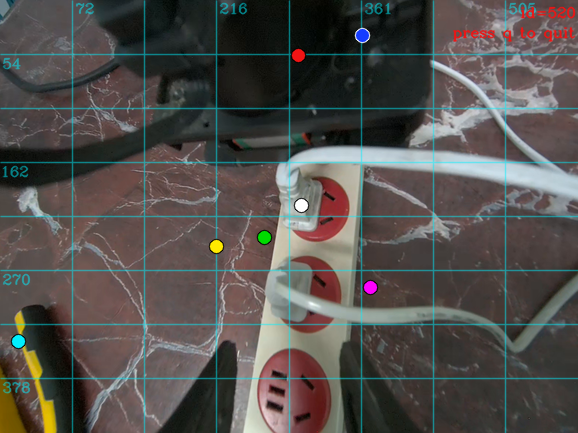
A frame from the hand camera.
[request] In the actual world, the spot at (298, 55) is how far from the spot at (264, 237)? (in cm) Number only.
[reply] 13
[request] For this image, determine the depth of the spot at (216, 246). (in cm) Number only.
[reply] 18
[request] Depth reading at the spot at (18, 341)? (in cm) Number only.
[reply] 19
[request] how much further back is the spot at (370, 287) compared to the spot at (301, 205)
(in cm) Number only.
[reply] 3
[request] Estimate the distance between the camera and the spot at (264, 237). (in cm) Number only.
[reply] 18
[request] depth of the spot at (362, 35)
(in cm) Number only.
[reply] 7
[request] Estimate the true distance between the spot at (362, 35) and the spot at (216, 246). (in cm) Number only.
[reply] 15
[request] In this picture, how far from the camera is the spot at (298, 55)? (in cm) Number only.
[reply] 6
